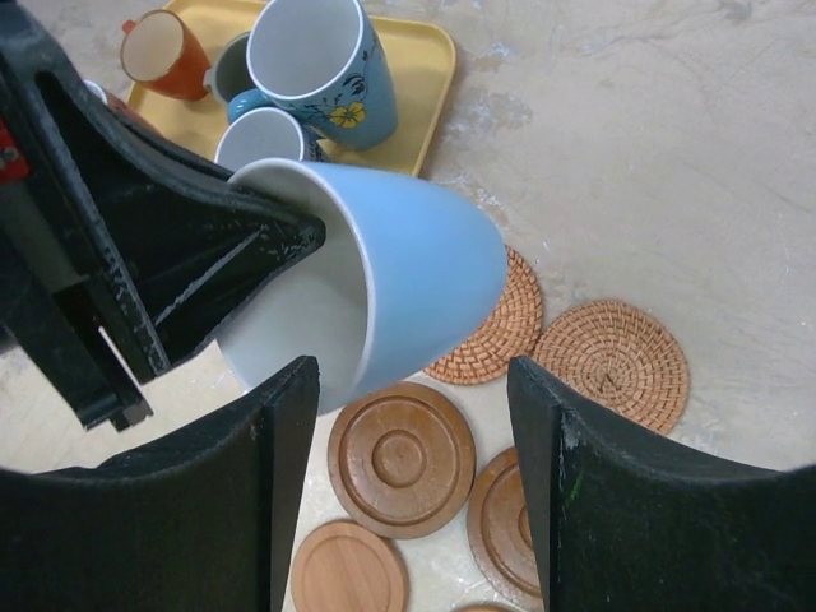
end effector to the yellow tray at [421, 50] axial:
0.334m
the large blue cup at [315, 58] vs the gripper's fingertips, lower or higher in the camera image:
higher
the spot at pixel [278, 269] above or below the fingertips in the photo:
above
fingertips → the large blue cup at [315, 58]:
0.304m
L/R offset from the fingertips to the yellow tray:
0.005m right
